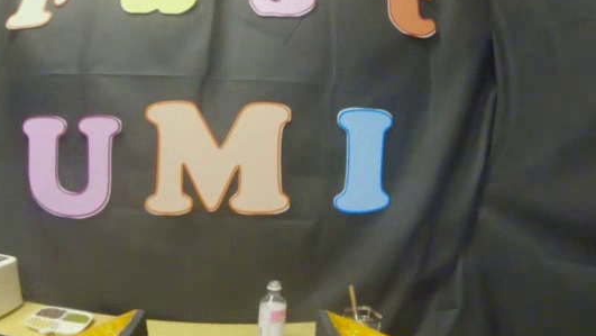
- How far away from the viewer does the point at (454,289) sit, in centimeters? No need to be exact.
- 101 cm
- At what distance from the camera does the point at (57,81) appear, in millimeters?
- 798 mm
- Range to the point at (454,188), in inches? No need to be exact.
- 39 in
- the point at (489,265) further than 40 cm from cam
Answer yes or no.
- yes
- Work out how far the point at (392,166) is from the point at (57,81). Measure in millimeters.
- 967 mm
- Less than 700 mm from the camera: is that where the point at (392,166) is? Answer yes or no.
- no
